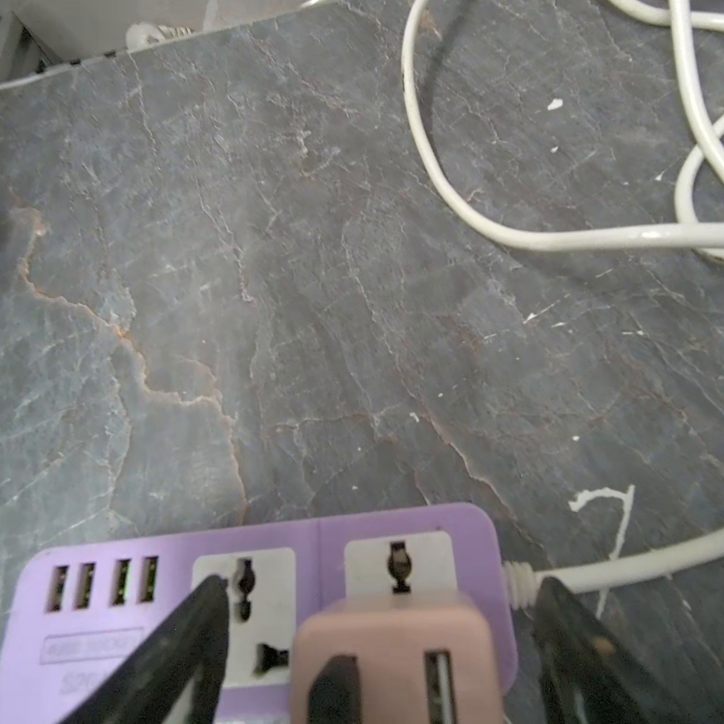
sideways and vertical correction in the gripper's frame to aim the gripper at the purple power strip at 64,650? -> Left by 9.9 centimeters and down by 4.1 centimeters.
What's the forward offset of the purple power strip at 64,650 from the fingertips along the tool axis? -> Approximately 1.1 centimeters.
